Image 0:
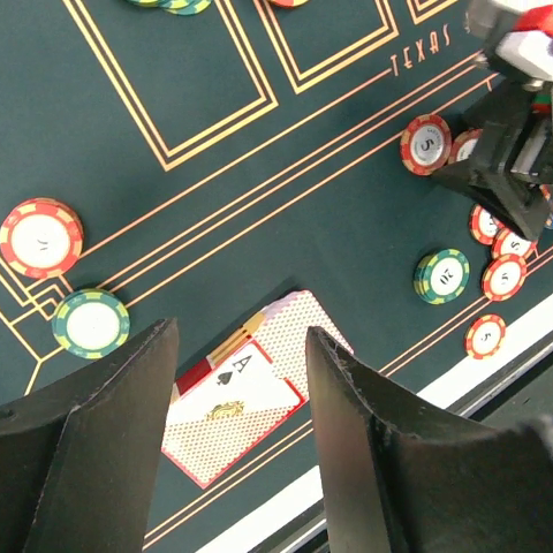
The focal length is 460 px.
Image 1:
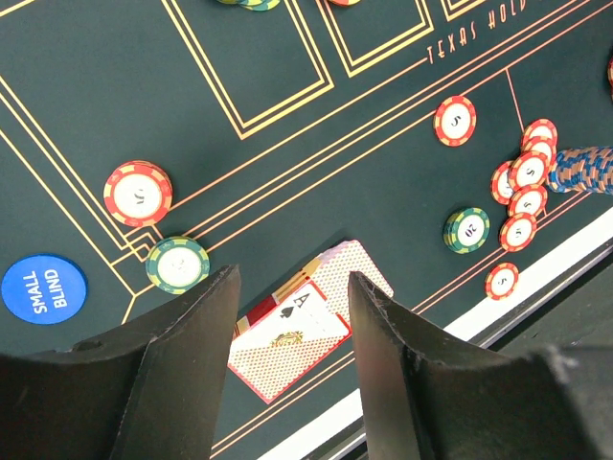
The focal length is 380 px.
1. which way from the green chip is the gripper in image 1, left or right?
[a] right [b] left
a
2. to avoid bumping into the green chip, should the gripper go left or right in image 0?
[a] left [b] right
b
